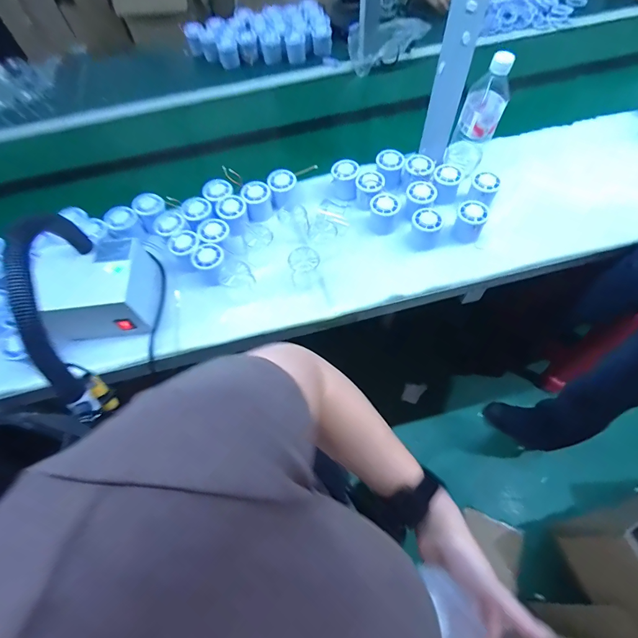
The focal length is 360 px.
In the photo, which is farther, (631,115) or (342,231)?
(631,115)

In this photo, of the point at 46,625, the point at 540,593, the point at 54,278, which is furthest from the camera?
the point at 540,593

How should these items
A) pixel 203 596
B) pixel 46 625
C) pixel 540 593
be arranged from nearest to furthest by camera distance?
1. pixel 46 625
2. pixel 203 596
3. pixel 540 593

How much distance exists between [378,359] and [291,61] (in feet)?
3.203

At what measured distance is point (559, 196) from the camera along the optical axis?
3.029ft

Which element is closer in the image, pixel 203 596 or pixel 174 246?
pixel 203 596

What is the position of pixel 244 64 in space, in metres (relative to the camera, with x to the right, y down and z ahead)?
(-0.225, -0.764, 1.093)

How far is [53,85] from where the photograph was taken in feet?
3.453

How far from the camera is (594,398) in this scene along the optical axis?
0.790 metres

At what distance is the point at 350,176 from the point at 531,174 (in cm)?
51.8

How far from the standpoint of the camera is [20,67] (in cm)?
101.4

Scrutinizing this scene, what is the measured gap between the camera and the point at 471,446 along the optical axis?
1259 mm

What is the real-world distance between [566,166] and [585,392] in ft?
1.773

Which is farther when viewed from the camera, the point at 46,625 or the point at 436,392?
the point at 436,392

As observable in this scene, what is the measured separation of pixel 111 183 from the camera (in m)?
0.955

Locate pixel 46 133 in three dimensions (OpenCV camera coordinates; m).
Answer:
(-0.685, -0.466, 0.912)

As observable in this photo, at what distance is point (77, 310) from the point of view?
557mm

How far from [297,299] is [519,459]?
0.937 meters

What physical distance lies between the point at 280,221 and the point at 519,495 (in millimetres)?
1141

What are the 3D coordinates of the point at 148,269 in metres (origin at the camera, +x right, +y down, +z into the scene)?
(-0.295, -0.086, 0.631)

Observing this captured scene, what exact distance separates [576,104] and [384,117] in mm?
923

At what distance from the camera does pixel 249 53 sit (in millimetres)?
1063

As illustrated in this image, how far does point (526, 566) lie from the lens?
1.098m
